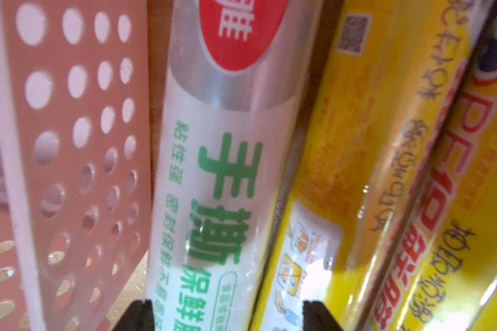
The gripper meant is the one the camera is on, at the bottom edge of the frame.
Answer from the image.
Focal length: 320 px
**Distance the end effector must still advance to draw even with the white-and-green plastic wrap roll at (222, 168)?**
approx. 2.3 centimetres

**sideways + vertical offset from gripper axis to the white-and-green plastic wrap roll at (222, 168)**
0.5 centimetres left, then 3.7 centimetres up

